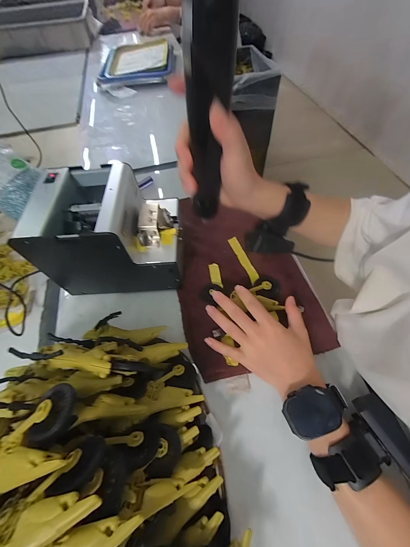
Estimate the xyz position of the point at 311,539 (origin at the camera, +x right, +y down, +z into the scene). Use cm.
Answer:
(10.5, 26.2, 22.9)

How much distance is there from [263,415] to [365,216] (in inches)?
10.91

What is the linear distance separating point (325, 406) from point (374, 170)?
1.77 m

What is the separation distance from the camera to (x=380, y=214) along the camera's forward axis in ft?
0.93

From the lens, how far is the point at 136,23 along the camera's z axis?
1.09m

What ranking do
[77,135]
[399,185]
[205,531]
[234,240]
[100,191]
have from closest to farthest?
[205,531] < [100,191] < [234,240] < [77,135] < [399,185]

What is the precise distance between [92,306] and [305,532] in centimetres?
37.4

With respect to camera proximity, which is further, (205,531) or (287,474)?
(287,474)

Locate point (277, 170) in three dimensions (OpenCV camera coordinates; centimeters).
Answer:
(54.7, -77.4, 176.8)

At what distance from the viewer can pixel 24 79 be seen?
2.834 ft

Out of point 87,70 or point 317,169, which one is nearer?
point 87,70

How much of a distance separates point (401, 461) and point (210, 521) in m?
0.19

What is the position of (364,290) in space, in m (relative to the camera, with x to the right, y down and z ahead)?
(0.207, 0.022, 0.304)

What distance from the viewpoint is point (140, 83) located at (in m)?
0.75

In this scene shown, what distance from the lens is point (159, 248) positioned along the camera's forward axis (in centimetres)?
32.3

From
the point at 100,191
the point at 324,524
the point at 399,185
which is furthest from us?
the point at 399,185

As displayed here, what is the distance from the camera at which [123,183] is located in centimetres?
31.7

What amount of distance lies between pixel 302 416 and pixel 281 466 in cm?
7.3

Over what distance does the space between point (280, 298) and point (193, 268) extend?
144 mm

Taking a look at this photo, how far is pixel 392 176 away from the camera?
58.30 inches

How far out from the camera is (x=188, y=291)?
36.5 centimetres

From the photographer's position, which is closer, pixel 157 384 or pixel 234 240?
pixel 157 384

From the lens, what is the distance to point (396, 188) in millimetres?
1530
